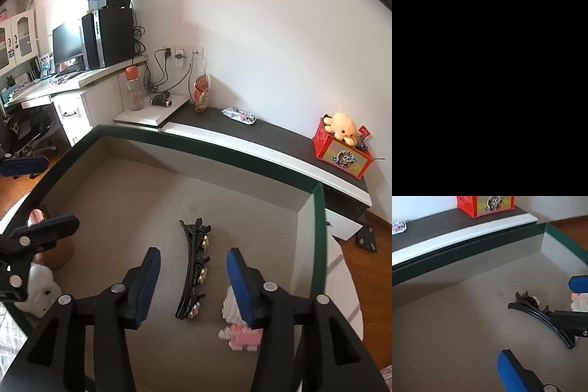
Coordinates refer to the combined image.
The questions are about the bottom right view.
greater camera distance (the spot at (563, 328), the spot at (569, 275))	the spot at (569, 275)
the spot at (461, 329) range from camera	19.9 cm
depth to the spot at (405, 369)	16.0 cm
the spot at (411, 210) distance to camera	96.6 cm
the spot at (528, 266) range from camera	27.7 cm
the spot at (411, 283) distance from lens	19.7 cm
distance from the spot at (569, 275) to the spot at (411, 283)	22.8 cm
